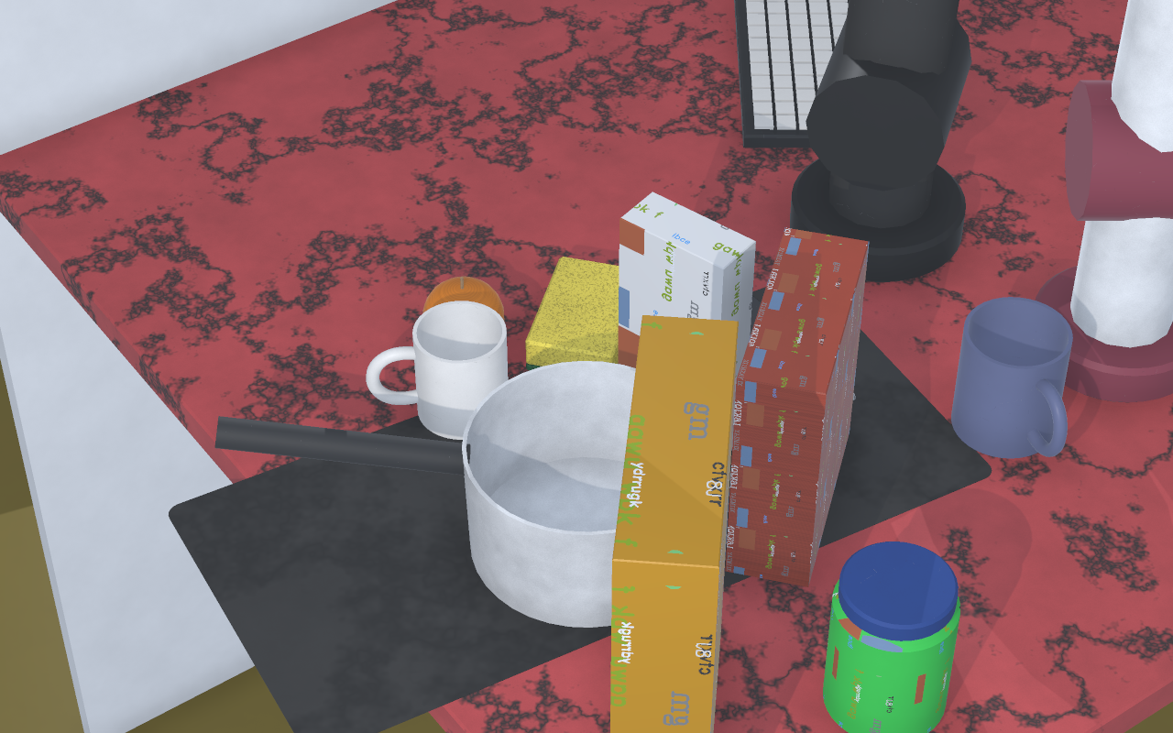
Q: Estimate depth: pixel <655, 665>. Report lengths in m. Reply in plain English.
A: Roughly 1.36m from the viewpoint.
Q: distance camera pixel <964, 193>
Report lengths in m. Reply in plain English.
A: The camera is 2.00m from pixel <964, 193>.
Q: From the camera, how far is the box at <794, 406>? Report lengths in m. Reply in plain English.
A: Around 1.56m.
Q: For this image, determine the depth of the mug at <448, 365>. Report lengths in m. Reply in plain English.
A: 1.73m.
